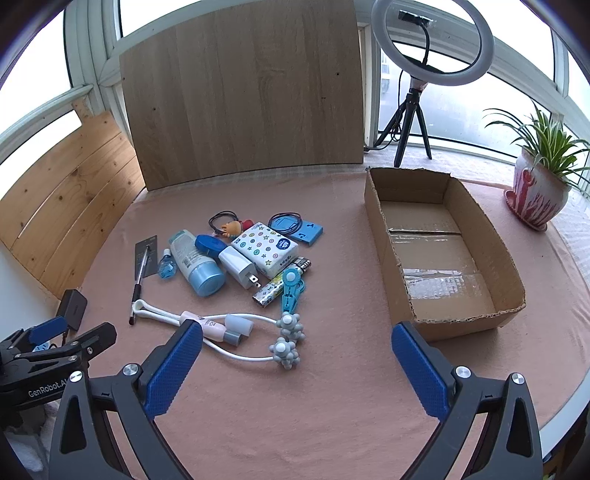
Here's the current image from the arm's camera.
Give me the range from the camera to point (305, 74). In centimetres, please. -> I'd estimate 34 cm.
Give me the range from the camera to point (371, 319). In centimetres, please. -> I'd estimate 23 cm.
Give me the range from the camera to point (360, 120). In centimetres, please. -> I'd estimate 40 cm.
Give me the range from the camera to point (287, 426). In centimetres, please. -> I'd estimate 17 cm.
